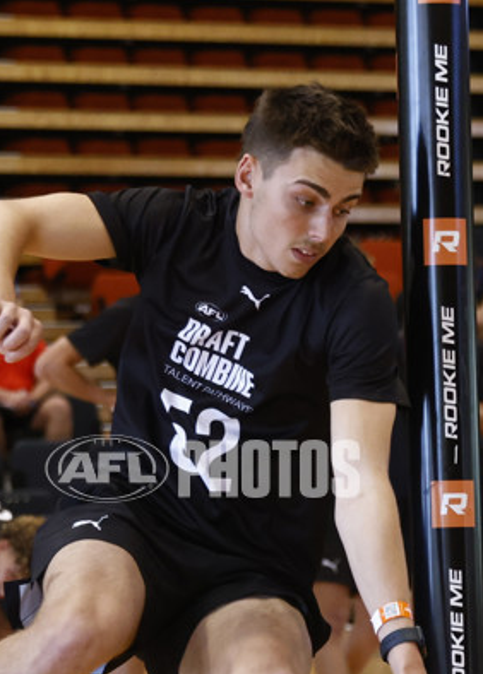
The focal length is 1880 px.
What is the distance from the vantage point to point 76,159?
15051mm

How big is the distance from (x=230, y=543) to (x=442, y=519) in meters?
0.36

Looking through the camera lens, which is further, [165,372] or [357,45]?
[357,45]

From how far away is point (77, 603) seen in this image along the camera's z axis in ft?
9.10

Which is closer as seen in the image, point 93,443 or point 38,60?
point 93,443

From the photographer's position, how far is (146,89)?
51.7 ft

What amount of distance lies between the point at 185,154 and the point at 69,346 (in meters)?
10.3

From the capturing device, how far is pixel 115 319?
17.4ft

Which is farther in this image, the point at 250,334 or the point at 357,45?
the point at 357,45

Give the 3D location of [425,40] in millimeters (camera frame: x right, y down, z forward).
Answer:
(294, -473, 3047)

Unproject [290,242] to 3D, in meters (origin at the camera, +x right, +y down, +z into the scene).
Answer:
(0.08, -0.15, 3.02)

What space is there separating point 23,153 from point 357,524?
489 inches

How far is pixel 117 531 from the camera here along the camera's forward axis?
2984mm

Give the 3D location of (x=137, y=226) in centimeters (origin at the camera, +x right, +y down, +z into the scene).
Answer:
(-18, -19, 321)

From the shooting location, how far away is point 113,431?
319 centimetres

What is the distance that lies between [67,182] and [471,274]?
12345 mm

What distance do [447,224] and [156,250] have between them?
1.71 feet

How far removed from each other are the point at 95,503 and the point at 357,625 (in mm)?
4083

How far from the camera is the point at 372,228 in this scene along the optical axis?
15695 millimetres

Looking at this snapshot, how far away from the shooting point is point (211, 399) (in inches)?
123

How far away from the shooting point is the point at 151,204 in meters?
3.23
